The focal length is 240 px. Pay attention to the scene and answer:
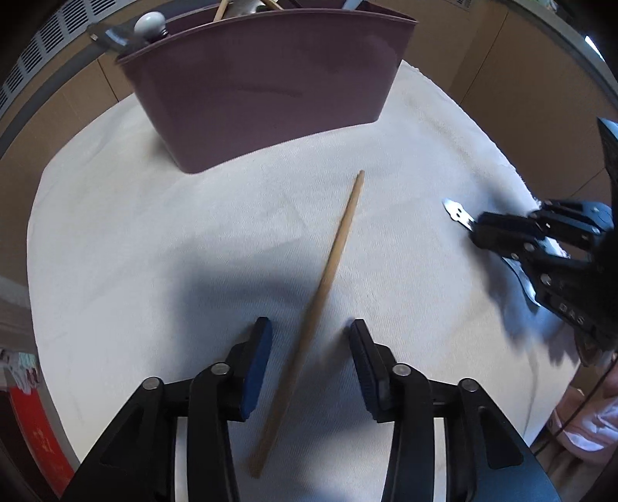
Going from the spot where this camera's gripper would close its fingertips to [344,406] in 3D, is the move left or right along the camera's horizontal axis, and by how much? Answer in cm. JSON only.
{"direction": "right", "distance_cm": 2.2}

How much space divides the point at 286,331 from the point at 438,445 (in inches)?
5.90

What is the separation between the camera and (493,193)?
7.27 inches

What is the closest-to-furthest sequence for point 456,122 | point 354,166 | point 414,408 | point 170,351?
point 414,408
point 170,351
point 354,166
point 456,122

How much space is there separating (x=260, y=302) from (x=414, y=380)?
10.2cm

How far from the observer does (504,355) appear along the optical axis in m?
0.141

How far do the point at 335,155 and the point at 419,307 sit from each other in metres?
0.137

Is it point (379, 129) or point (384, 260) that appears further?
point (379, 129)

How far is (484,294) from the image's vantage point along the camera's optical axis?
0.156 meters

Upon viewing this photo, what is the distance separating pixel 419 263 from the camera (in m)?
0.161

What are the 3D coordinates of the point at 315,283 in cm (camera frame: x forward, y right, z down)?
(15.2, 0.3, 1.4)

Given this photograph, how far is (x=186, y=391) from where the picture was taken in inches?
2.84

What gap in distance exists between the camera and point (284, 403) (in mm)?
128

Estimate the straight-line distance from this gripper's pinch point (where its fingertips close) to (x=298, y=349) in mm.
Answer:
22

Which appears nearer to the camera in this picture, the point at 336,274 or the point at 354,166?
the point at 336,274

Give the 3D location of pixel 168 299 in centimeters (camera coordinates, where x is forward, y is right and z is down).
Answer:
(14.2, -9.7, 2.6)

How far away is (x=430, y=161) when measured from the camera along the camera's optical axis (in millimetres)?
192

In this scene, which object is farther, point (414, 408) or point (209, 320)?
point (209, 320)

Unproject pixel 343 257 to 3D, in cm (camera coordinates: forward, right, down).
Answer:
(15.9, 2.2, -0.3)

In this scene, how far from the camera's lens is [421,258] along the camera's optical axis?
0.162m

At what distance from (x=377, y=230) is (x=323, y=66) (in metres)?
0.128

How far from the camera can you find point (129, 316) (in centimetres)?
13.5

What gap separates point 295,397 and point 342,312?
0.062 m

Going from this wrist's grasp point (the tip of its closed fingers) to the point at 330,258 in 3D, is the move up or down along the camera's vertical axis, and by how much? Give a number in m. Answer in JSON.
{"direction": "up", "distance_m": 0.036}

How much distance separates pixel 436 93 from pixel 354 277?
294 mm

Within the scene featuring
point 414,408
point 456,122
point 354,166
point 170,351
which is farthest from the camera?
point 456,122

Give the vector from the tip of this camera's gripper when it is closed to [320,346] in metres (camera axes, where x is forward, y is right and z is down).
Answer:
(0.010, 0.006, 0.018)
